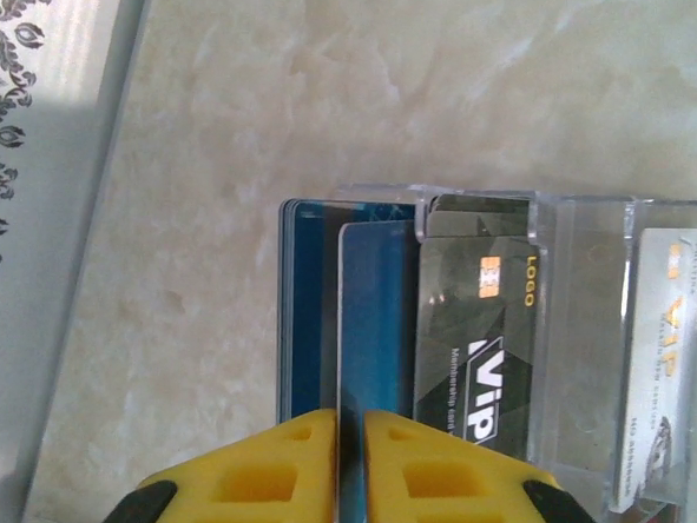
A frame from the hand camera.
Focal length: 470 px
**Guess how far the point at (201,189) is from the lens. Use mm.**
268 millimetres

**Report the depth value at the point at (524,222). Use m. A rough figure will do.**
0.13 metres

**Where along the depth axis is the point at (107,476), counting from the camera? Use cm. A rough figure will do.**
32 centimetres

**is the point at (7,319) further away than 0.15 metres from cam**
yep

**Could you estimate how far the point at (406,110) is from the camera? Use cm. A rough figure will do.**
21 centimetres

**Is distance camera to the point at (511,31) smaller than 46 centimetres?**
yep

